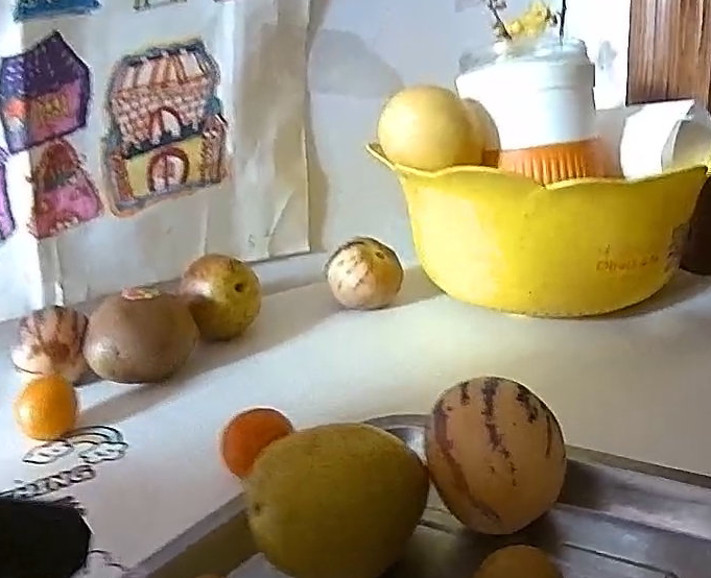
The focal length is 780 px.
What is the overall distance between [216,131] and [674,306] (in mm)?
318

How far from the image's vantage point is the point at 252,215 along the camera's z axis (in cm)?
53.8

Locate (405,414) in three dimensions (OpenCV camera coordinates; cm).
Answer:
(2.3, 5.7, 34.9)

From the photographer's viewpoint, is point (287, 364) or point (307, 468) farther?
point (287, 364)

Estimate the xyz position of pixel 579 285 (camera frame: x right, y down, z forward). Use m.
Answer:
(0.126, -0.004, 0.431)

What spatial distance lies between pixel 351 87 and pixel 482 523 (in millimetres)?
370

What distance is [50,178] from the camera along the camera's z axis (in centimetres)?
46.8

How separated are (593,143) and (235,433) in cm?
27.0

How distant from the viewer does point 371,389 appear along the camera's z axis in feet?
1.32

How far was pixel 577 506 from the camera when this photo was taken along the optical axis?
0.905 feet

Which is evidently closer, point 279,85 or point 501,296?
point 501,296

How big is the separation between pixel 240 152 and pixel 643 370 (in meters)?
0.30

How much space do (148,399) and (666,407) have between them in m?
0.28

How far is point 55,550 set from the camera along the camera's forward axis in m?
0.15

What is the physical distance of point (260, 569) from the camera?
0.27m

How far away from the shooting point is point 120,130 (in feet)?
1.58

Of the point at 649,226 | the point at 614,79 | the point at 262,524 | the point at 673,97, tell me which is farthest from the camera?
the point at 614,79

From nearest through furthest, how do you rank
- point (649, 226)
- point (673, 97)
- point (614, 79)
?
point (649, 226) < point (673, 97) < point (614, 79)

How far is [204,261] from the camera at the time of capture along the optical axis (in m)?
0.48

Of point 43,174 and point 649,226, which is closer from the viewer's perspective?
point 649,226

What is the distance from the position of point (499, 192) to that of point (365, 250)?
0.393 ft

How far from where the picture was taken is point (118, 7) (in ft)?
1.51

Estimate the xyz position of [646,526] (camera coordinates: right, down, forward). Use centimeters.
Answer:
(10.4, 8.5, 25.8)
